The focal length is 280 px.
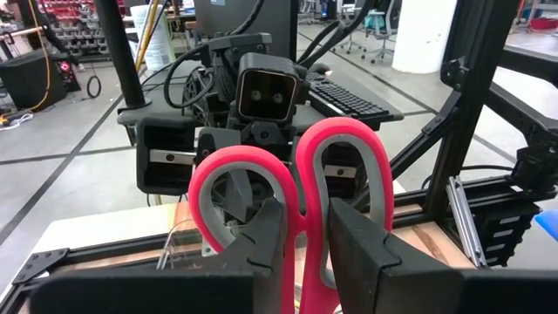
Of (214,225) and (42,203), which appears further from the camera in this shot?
(42,203)

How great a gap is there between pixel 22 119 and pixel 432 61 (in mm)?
5411

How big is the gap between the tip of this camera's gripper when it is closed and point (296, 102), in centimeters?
14.5

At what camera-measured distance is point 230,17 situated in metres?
0.78

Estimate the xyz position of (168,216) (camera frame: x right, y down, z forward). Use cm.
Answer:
(-23.5, 11.9, 58.5)

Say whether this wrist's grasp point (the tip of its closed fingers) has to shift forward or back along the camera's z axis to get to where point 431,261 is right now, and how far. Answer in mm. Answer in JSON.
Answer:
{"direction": "back", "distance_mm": 48}

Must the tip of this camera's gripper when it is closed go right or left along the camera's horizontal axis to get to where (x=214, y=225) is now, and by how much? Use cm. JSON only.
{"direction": "left", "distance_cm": 3.6}

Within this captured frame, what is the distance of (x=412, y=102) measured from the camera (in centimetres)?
343.9

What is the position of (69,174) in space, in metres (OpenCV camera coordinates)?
(-1.764, 0.120, 2.322)

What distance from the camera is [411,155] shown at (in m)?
0.45

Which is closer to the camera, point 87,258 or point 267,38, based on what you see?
point 267,38

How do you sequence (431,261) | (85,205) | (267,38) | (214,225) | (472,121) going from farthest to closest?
(85,205)
(472,121)
(267,38)
(214,225)
(431,261)

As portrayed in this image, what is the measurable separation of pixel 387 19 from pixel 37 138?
4.96 m

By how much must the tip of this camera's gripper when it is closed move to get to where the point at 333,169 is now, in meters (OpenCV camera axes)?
(0.034, -0.010, 0.133)

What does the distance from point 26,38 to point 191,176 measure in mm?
5329

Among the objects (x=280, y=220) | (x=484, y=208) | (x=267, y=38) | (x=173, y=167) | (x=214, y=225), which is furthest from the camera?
(x=484, y=208)

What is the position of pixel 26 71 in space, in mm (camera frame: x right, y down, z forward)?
(-3069, -1065, 3363)

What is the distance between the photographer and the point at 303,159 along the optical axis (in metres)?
0.10

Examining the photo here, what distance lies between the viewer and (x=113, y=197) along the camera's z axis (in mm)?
2038

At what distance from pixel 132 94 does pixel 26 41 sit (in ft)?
15.43

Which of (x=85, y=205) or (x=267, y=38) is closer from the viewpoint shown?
(x=267, y=38)

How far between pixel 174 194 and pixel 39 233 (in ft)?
7.08

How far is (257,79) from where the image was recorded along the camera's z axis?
8.42 inches

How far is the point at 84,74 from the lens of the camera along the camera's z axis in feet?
15.21

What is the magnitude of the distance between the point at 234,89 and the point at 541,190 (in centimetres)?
66.5

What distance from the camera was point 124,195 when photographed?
2.05 meters

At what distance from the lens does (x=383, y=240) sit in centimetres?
7.1
